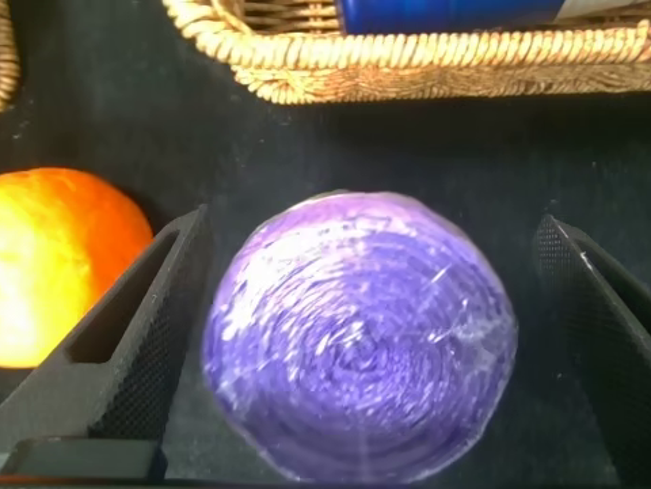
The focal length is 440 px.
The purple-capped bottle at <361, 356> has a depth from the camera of 0.08 meters.
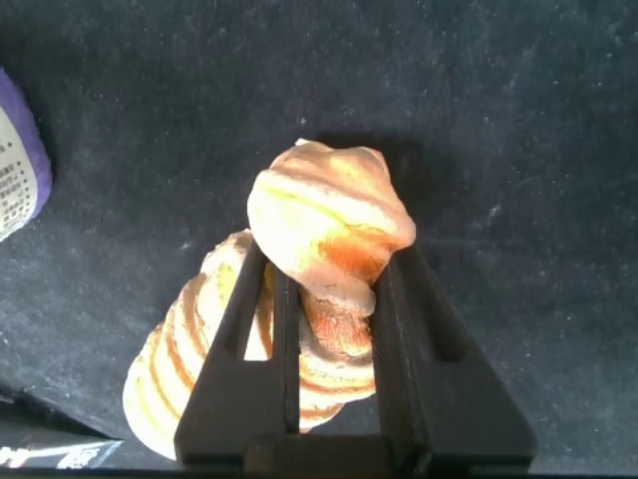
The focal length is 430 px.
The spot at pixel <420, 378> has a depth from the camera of 0.07 meters.
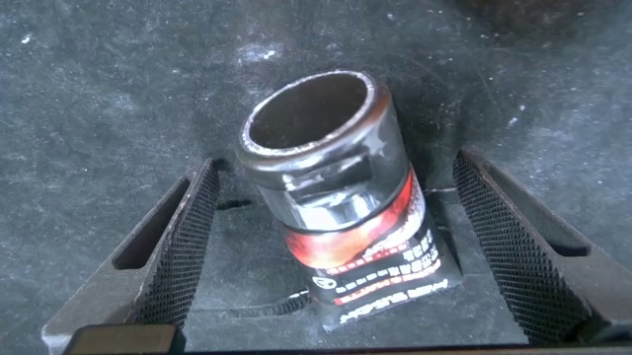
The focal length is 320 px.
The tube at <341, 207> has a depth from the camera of 0.09 meters.
